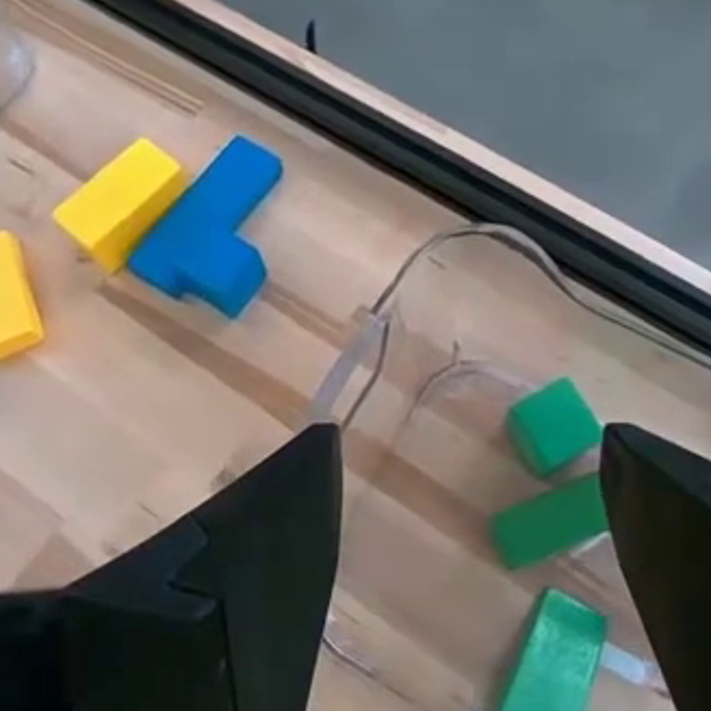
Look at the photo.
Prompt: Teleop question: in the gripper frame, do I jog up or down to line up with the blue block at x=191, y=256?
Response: The gripper should go down.

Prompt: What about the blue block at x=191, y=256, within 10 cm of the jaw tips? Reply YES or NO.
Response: NO

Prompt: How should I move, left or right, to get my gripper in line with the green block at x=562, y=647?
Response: The green block at x=562, y=647? right.

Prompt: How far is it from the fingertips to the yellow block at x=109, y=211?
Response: The yellow block at x=109, y=211 is 29.0 cm away.

